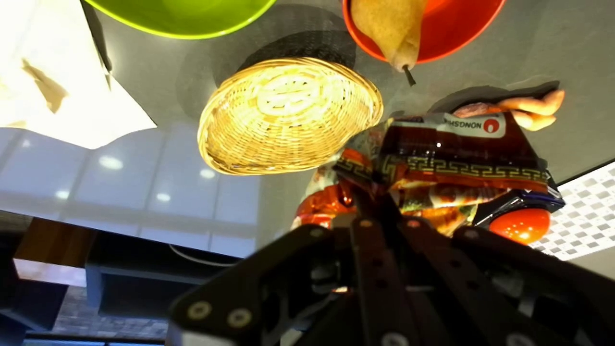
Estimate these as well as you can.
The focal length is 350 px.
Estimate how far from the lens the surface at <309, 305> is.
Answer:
0.118 m from the camera.
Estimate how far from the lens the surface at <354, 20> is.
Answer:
0.311 m from the camera.
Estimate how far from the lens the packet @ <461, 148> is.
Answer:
0.166 m from the camera.
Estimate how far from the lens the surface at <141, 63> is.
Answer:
0.410 m from the camera.
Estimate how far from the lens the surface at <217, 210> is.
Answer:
0.705 m from the camera.
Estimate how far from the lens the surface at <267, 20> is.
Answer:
0.370 m from the camera.
